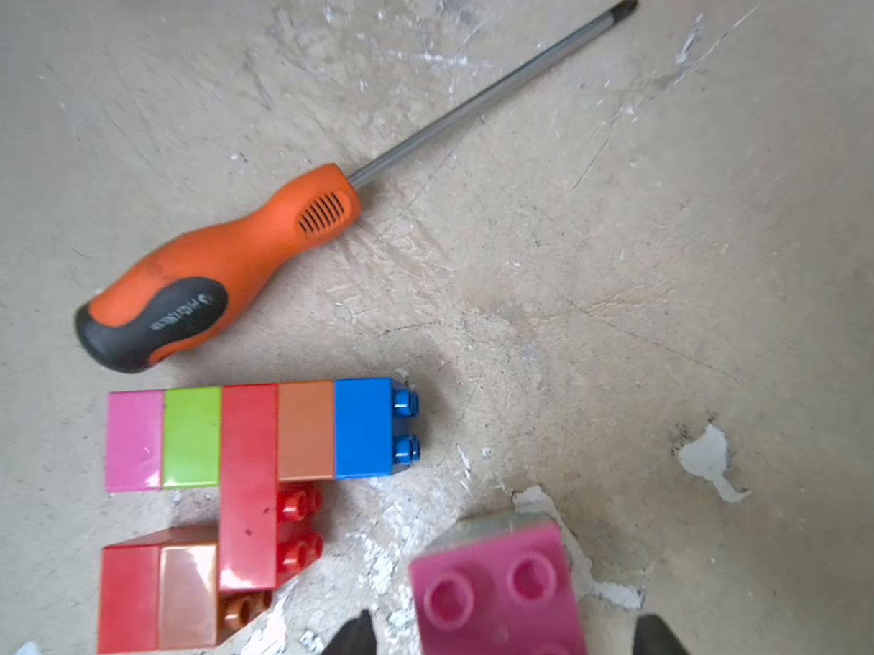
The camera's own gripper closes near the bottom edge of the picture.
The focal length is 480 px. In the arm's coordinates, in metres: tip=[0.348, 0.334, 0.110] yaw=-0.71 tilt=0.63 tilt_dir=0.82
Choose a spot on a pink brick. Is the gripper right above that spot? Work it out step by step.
Pink brick: at (504, 648)
Going straight down, the gripper lands at: (502, 646)
Error right in the image ≈ 0.000 m
Error up in the image ≈ 0.001 m
Image right, in the arm's axes = (cos(yaw), sin(yaw)) = (cos(-0.71), sin(-0.71)) = (0.758, -0.652)
Image up, in the arm's axes = (-sin(yaw), cos(yaw)) = (0.652, 0.758)
Move = error right · image right + error up · image up = 0.000 · (0.758, -0.652) + 0.001 · (0.652, 0.758) = (0.001, 0.001) m
Goal = tip + move = (0.348, 0.334) + (0.001, 0.001) = (0.349, 0.335) m
Length of the move = √(0.001² + 0.001²) = 0.001 m
Lined up (within 0.02 m)? 0.001 < 0.02, so yes
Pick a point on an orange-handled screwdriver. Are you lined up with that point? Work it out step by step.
Orange-handled screwdriver: at (188, 289)
Going straight down, the gripper lands at: (502, 646)
Error right in the image ≈ -0.109 m
Error up in the image ≈ 0.087 m
Image right, in the arm's axes = (cos(yaw), sin(yaw)) = (cos(-0.71), sin(-0.71)) = (0.758, -0.652)
Image up, in the arm's axes = (-sin(yaw), cos(yaw)) = (0.652, 0.758)
Move = error right · image right + error up · image up = -0.109 · (0.758, -0.652) + 0.087 · (0.652, 0.758) = (-0.026, 0.137) m
Goal = tip + move = (0.348, 0.334) + (-0.026, 0.137) = (0.322, 0.471) m
Length of the move = √((-0.026)² + 0.137²) = 0.139 m
Lined up (within 0.02 m)? 0.139 ≥ 0.02, so no
